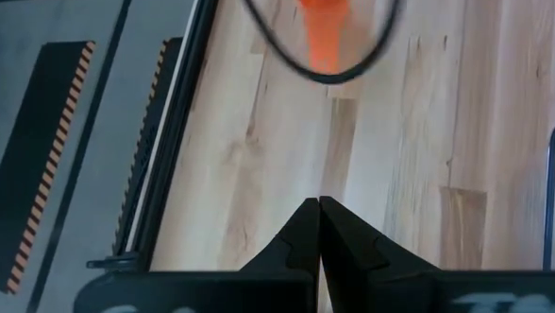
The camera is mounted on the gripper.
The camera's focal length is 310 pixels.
1. Please compute the straight-line distance between the point at column 353, row 2 and the point at column 5, row 33. (Unit: cm)
297.4
2. Please compute the straight-line distance between the point at column 364, row 218 and the point at column 493, row 245. (Unit: cm)
11.7
3. Please compute the straight-line distance between the point at column 10, row 64 and the point at column 63, row 19. (Unit: cm)
53.2
4. the point at column 5, row 33 further than 100 centimetres from cam
Yes or no?
yes
5. Tell me the distance from the viewpoint to the point at column 310, row 176. (Unit: cm)
34.6
6. Where along the depth axis is the point at column 63, row 19, counting from the camera in cm?
211.5
7. What's the camera's distance to the point at column 364, row 218 in cm?
31.5
